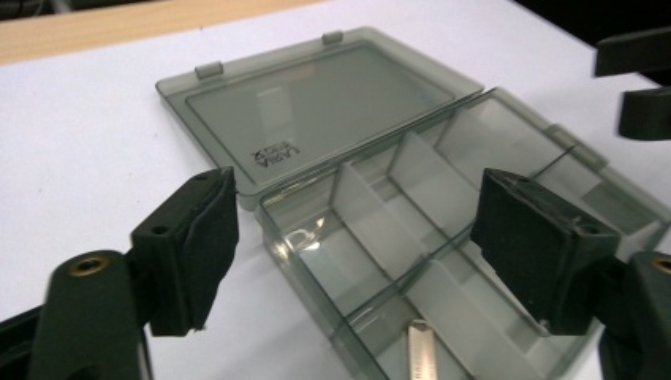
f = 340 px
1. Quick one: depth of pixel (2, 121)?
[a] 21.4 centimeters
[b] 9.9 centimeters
[a]
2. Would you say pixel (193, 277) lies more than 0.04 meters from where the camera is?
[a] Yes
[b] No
[a]
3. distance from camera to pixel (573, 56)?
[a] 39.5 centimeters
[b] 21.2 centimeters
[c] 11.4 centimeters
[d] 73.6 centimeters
[a]
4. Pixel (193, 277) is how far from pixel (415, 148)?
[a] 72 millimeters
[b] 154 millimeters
[b]
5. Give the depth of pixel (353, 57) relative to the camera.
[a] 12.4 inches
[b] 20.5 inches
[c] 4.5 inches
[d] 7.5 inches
[a]
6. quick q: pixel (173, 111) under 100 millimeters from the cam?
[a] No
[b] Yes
[a]
